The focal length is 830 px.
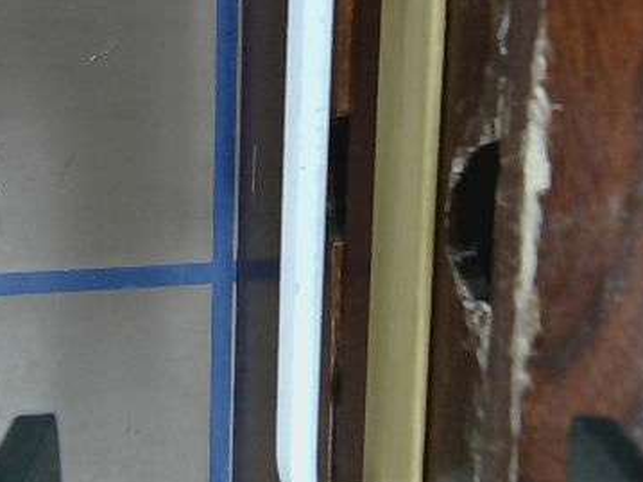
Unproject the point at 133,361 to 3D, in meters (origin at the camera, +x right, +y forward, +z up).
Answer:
(-0.084, 0.368, -0.053)

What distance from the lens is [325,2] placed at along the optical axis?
20.2 cm

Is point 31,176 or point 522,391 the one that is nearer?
point 522,391

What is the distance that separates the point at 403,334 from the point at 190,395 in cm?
18.3

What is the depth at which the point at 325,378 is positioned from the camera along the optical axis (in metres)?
0.268

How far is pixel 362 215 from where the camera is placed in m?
0.250

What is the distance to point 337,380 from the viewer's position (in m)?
0.267

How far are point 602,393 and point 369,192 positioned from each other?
3.29 inches

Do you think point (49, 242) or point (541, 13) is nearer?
point (541, 13)

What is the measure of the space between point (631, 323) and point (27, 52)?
24.8 centimetres

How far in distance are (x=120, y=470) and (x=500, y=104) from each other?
26.5 cm

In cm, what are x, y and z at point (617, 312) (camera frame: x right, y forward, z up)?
(6.5, 19.4, -1.5)

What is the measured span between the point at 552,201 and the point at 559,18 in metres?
0.038

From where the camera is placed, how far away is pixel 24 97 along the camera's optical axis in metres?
0.329

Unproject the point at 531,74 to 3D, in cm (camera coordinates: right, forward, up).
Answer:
(4.3, 17.4, 3.4)

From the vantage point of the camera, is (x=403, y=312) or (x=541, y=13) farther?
(x=403, y=312)

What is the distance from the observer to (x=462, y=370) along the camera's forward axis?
206 millimetres

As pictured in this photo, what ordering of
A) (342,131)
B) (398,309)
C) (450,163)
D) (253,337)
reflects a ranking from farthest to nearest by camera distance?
1. (253,337)
2. (342,131)
3. (398,309)
4. (450,163)

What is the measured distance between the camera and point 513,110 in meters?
0.181

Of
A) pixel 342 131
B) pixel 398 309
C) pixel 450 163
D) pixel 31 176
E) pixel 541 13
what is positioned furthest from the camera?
pixel 31 176

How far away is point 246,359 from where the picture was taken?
37.1cm

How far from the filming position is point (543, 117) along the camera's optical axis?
177mm

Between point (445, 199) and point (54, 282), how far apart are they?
0.203 m
